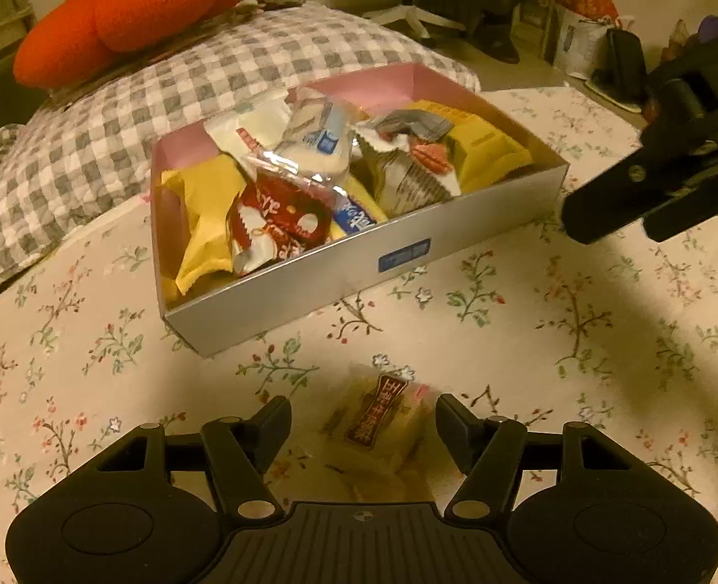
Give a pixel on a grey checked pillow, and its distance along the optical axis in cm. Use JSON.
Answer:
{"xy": [118, 122], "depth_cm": 24.7}

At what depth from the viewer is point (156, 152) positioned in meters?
0.241

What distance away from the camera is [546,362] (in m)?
0.171

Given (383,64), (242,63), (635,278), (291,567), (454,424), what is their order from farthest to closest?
(383,64), (242,63), (635,278), (454,424), (291,567)

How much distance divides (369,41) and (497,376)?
33.2 cm

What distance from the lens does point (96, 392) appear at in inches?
6.81

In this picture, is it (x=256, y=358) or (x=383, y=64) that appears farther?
(x=383, y=64)

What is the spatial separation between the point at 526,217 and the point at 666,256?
0.429ft

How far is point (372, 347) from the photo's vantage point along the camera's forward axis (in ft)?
0.613

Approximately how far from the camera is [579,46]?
3.516ft

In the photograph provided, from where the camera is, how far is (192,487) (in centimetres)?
15.1

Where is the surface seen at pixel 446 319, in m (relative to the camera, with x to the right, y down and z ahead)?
(0.047, 0.014, 0.191)

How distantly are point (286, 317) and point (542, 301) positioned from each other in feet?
0.473

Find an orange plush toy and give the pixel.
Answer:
(134, 19)

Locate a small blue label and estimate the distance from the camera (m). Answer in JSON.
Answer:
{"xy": [403, 259], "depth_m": 0.196}

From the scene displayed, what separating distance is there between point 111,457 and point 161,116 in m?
0.294

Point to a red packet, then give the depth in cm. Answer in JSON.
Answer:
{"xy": [285, 216], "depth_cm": 16.7}

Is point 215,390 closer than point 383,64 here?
Yes

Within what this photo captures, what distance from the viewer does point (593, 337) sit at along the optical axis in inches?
6.95

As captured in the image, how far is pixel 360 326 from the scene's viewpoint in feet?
0.637

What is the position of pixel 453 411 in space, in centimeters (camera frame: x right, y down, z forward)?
(3.1, 3.9, 11.3)

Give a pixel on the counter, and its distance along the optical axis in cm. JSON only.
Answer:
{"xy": [584, 368], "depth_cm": 16.7}
